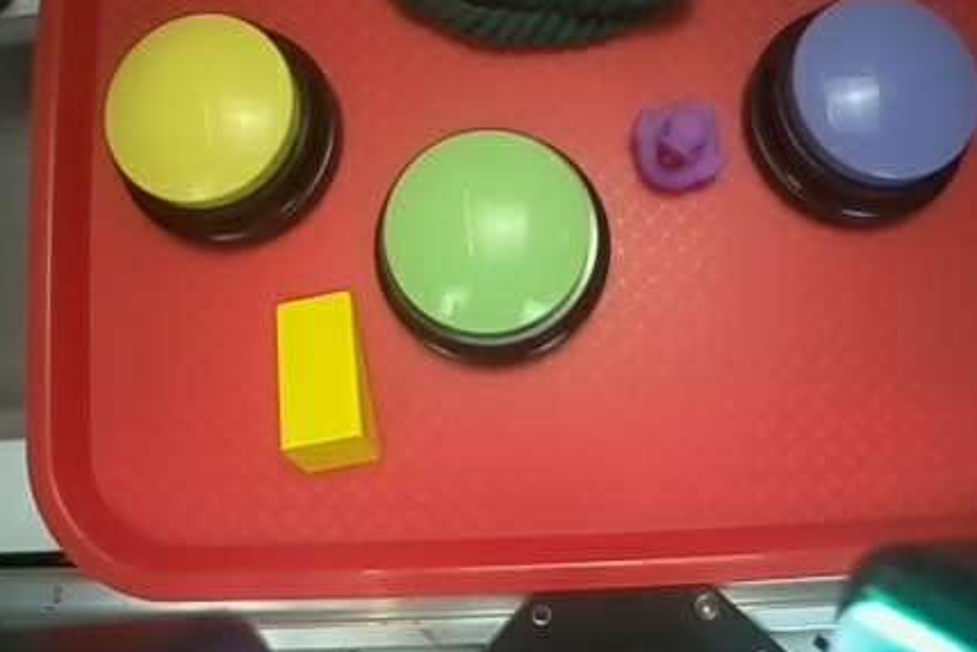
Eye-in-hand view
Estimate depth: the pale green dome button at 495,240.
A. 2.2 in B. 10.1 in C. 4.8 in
B. 10.1 in
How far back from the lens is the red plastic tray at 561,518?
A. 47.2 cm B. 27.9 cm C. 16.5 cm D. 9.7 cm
B. 27.9 cm
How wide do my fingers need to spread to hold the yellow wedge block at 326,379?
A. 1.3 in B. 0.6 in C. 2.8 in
A. 1.3 in
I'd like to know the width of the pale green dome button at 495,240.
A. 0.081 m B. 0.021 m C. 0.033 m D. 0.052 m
A. 0.081 m
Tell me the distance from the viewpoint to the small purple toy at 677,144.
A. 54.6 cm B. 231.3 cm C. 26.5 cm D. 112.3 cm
C. 26.5 cm
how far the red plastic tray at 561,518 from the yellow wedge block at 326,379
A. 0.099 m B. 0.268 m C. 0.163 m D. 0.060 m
A. 0.099 m
